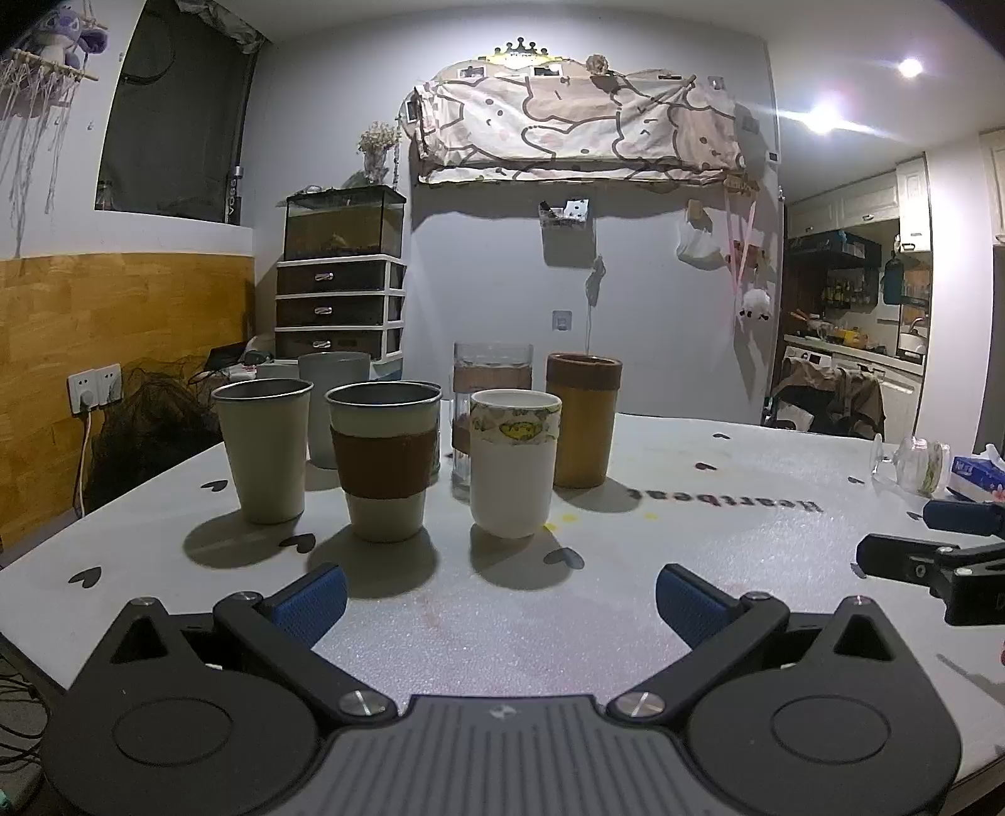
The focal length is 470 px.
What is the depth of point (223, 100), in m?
1.028
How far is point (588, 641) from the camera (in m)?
0.241
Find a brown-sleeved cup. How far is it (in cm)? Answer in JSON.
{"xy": [584, 381], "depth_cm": 42.0}
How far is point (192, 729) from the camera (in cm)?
4.9
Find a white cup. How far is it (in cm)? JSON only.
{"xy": [514, 426], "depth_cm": 31.4}
